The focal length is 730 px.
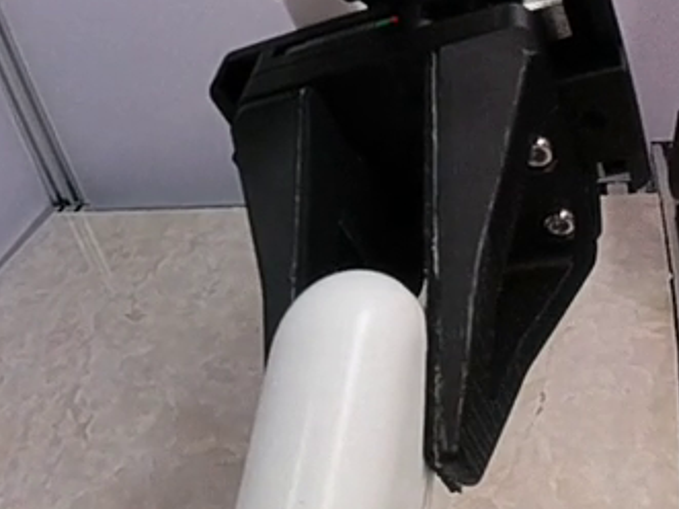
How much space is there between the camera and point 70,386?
59.4 centimetres

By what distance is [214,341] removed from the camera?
0.605 metres

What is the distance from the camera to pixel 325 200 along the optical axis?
5.83 inches

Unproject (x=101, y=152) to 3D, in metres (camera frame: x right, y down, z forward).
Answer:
(-0.304, -0.129, 0.889)

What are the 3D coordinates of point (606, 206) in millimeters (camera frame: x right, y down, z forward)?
(244, -40, 633)

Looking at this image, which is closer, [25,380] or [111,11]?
[25,380]

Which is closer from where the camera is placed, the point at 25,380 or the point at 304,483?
the point at 304,483

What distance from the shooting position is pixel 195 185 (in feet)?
2.888

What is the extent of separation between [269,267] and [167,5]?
673 millimetres

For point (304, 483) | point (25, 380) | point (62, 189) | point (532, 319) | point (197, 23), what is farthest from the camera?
point (62, 189)

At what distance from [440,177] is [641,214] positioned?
546 mm

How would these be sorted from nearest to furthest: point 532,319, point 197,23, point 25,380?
1. point 532,319
2. point 25,380
3. point 197,23

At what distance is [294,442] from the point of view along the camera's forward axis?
0.102m

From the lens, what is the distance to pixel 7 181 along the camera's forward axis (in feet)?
2.760

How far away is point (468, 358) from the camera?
0.116 metres

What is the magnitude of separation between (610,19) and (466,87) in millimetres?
41

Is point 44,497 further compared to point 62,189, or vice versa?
point 62,189

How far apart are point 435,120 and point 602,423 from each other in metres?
0.381

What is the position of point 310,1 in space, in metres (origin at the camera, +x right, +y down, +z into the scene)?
(-0.006, -0.059, 0.163)

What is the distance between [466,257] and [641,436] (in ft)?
1.242

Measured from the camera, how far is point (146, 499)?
1.571ft

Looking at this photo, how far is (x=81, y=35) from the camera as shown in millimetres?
786

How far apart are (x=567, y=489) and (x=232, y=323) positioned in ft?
1.047
